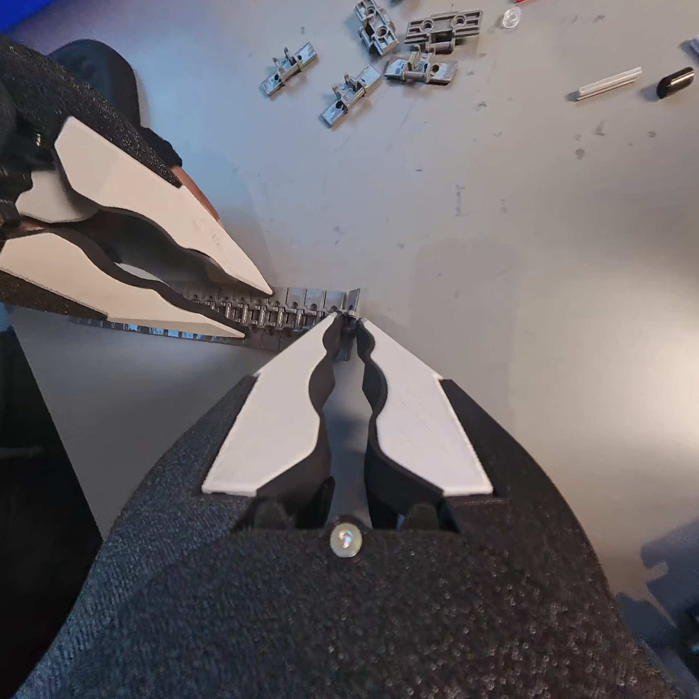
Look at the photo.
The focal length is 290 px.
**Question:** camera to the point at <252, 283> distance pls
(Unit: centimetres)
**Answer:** 16.2 cm

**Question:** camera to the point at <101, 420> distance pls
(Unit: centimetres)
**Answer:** 20.9 cm

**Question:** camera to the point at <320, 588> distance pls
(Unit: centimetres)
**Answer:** 4.6 cm

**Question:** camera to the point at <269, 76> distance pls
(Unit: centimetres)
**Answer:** 18.7 cm

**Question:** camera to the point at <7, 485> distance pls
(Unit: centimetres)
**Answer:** 18.8 cm

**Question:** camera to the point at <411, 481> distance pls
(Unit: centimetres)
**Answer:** 6.6 cm

